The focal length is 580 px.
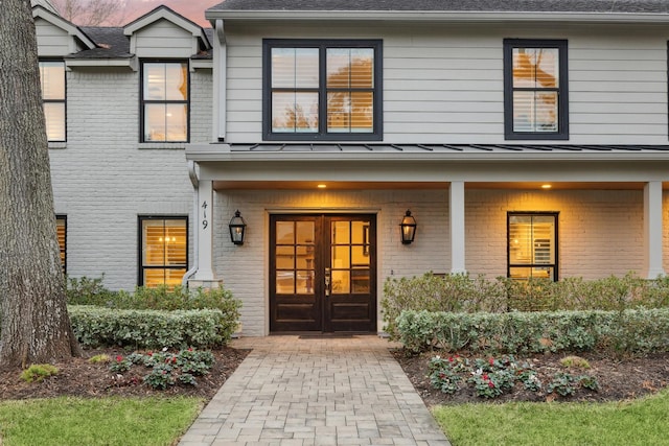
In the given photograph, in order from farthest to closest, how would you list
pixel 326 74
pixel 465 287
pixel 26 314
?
pixel 326 74 > pixel 465 287 > pixel 26 314

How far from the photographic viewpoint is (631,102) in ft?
34.1

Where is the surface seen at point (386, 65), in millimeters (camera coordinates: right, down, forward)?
(921, -2809, 10281)

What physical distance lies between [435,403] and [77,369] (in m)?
4.06

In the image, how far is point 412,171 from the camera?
355 inches

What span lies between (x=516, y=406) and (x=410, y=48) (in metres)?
6.75

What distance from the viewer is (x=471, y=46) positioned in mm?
10336

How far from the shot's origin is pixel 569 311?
7.94 meters

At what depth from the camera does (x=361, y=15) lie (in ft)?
32.6

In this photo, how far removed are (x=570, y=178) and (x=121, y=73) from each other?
26.8 ft

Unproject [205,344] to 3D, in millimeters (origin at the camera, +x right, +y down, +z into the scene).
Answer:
(-1747, 1640, 7816)

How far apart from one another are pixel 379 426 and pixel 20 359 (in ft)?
14.2

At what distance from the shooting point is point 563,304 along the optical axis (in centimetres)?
856

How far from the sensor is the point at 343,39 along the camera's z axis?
1031 cm

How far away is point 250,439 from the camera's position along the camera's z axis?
16.2 feet

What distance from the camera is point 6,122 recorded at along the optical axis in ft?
22.7

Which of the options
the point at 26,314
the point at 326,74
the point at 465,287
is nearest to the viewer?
the point at 26,314

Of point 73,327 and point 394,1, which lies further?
point 394,1

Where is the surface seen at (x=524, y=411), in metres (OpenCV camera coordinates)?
(1.85, 1.83, 5.63)

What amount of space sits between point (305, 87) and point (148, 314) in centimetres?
488

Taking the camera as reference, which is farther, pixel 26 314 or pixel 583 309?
pixel 583 309

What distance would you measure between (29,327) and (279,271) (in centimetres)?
471

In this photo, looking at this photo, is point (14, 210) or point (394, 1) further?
point (394, 1)
